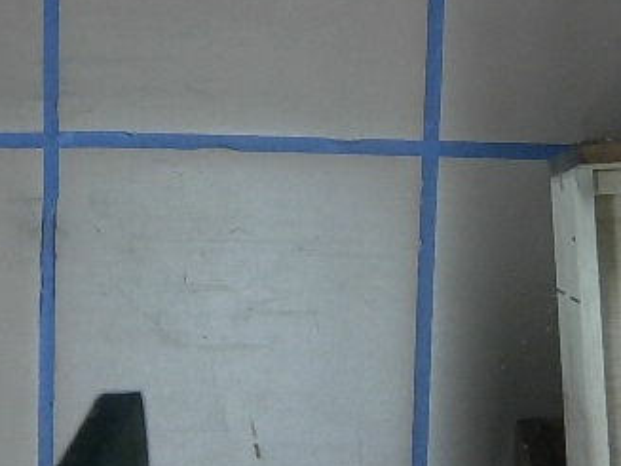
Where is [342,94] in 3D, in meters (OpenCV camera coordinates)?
(0.020, -0.085, 0.538)

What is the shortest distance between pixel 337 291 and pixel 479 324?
89 millimetres

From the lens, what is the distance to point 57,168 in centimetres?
56.5

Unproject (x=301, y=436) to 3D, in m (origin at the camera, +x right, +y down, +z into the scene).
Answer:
(-0.006, 0.126, 0.561)

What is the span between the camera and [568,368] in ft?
1.38

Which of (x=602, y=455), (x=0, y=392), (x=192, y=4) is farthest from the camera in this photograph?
(x=0, y=392)

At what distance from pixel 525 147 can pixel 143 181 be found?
0.775 feet

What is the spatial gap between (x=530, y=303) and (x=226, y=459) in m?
0.21

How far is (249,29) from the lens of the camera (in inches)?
21.32

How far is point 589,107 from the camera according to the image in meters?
0.52

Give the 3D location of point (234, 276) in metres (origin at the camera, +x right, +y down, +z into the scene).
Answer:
(-0.047, 0.027, 0.557)

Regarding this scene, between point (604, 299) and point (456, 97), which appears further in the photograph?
point (456, 97)

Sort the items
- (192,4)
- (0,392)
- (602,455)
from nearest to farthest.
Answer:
(602,455), (192,4), (0,392)

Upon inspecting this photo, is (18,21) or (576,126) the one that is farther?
(18,21)

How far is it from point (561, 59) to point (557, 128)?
41 mm

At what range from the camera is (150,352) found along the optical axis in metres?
0.57

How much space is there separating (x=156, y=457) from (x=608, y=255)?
1.035 ft

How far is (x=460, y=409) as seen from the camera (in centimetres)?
54.7

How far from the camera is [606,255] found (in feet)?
1.35

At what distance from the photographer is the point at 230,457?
0.57 meters

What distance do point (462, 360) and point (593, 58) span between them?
0.20 meters

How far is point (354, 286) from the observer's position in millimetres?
548
